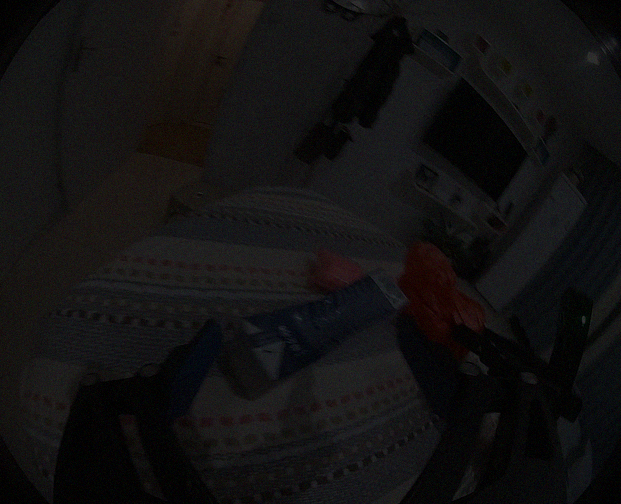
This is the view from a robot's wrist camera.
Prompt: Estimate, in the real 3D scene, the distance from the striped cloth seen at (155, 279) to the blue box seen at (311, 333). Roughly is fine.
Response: 12 cm.

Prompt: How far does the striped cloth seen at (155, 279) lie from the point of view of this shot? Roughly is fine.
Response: 16 cm.

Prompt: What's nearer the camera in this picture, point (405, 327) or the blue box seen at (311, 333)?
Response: Point (405, 327).

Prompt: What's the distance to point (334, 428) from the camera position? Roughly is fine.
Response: 14 cm.

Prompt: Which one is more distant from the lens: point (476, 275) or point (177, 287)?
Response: Point (476, 275).

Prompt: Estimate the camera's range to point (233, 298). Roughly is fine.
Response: 18 cm.

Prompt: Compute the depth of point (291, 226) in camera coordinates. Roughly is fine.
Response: 29 cm.

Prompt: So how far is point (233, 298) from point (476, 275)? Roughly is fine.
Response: 283 cm.

